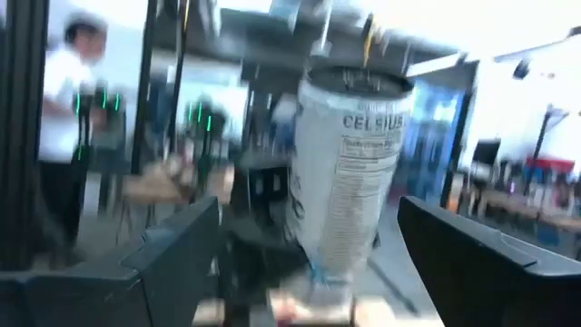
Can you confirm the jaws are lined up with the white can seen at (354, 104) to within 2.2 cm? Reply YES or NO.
NO
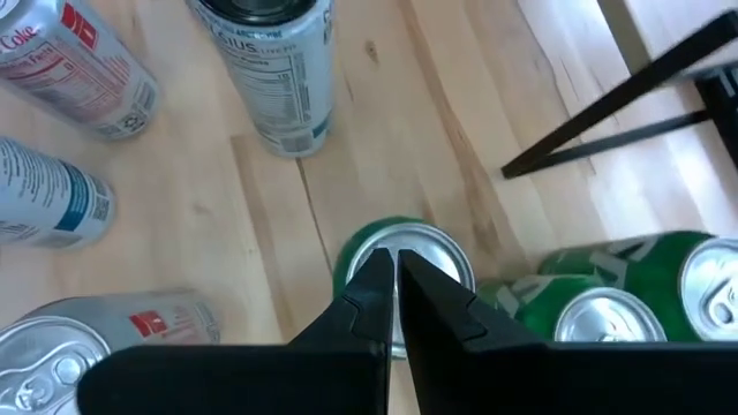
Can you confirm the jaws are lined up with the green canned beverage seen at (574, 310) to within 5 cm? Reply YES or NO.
NO
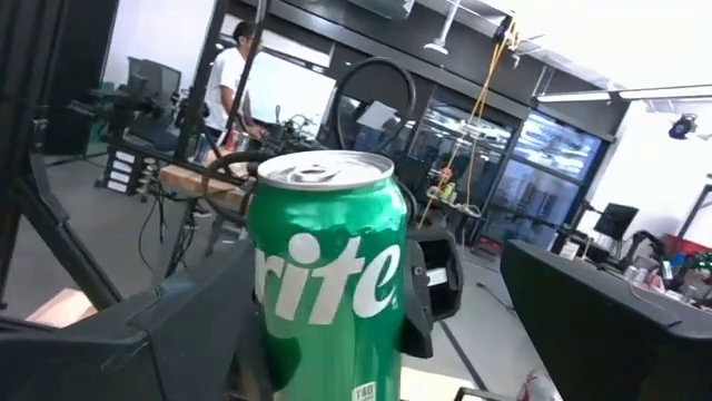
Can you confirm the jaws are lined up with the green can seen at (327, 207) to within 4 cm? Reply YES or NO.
YES
